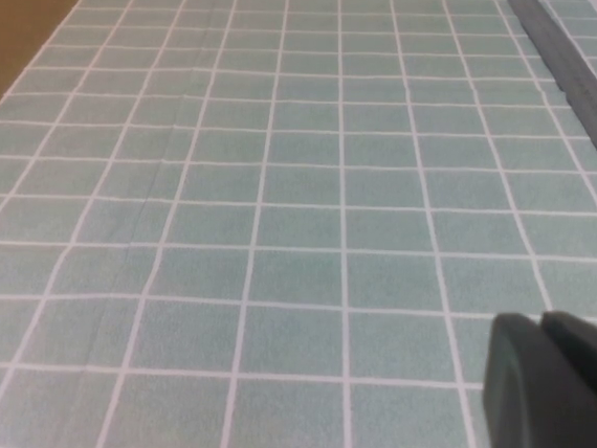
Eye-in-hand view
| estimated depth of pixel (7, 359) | 10.9 inches |
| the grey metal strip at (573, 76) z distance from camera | 19.2 inches |
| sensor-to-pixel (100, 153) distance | 15.9 inches |
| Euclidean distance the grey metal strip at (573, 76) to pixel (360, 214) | 9.5 inches |
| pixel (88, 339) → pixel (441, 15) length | 17.3 inches |
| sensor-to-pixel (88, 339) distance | 11.3 inches |
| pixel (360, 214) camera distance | 14.1 inches |
